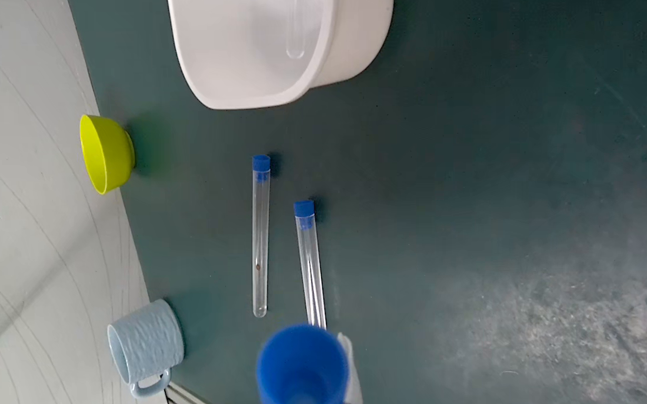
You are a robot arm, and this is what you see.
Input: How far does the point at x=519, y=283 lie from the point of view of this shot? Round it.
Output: The camera is 21cm from the point at x=519, y=283.
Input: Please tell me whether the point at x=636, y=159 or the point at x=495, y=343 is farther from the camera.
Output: The point at x=495, y=343.
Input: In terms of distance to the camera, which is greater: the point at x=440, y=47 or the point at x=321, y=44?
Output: The point at x=440, y=47 is farther.
